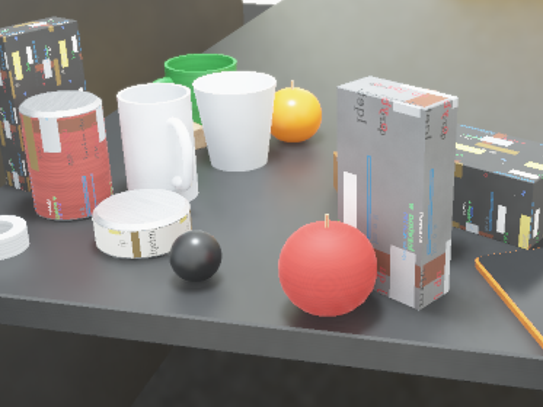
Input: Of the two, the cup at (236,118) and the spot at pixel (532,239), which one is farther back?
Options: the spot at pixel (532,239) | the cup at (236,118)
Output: the cup at (236,118)
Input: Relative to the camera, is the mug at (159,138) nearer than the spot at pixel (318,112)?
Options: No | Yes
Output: Yes
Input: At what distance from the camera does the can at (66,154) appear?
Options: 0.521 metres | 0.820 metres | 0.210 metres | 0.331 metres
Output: 0.820 metres
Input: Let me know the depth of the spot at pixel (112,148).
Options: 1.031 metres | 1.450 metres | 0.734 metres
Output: 1.031 metres
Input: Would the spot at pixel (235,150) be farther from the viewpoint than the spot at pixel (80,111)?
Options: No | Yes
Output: Yes
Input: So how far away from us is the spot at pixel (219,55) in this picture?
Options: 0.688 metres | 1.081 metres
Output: 1.081 metres
